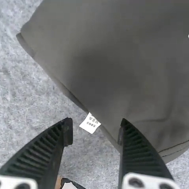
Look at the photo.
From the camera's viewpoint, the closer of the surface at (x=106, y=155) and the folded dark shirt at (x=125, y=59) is the folded dark shirt at (x=125, y=59).
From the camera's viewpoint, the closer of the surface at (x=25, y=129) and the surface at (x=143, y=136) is the surface at (x=143, y=136).
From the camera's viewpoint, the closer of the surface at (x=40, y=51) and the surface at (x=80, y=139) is the surface at (x=40, y=51).
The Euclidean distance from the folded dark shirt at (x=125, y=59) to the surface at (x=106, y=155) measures 5.6 inches.
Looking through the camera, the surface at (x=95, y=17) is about 4.6 inches away.
